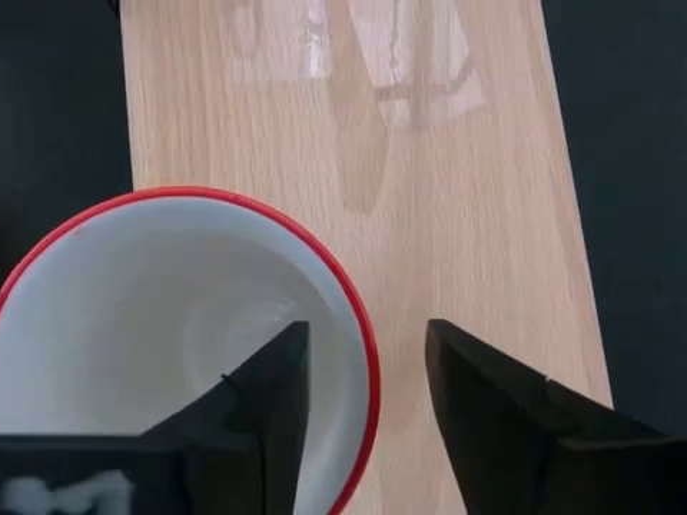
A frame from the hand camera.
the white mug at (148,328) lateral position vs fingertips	Left: 0.062 meters.
